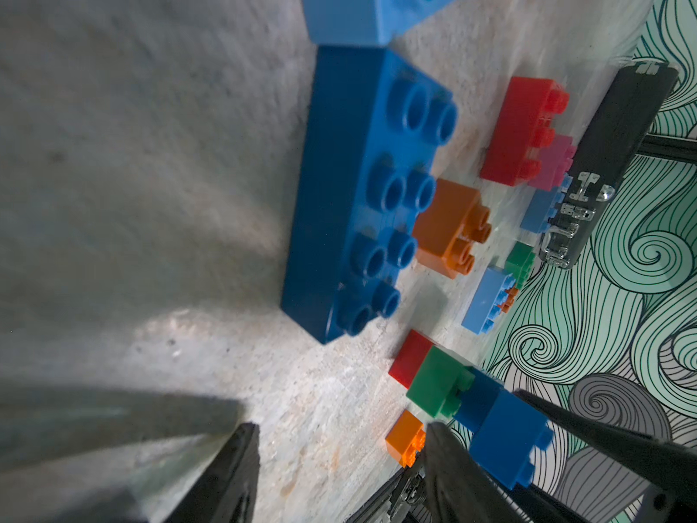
i need the depth for point column 602, row 236
(Unit: cm) Answer in JSON.
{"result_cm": 72.1}

quick check: point column 353, row 489 or point column 526, row 18 closer to cam? Answer in JSON.
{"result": "point column 526, row 18"}

Give the depth of point column 366, row 188 relative to the camera. (Unit: cm) Answer in JSON.
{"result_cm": 6.5}

How much greater is the camera distance to point column 675, row 388 than to point column 674, row 21 in cm? Answer in JSON.
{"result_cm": 9.5}

I'd like the distance from the camera to point column 214, row 213. (Unit: cm) Answer in JSON.
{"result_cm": 6.1}

How far apart, point to point, are point column 214, row 213 and point column 602, row 236 in cm? Answer in JSON.
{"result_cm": 92.0}

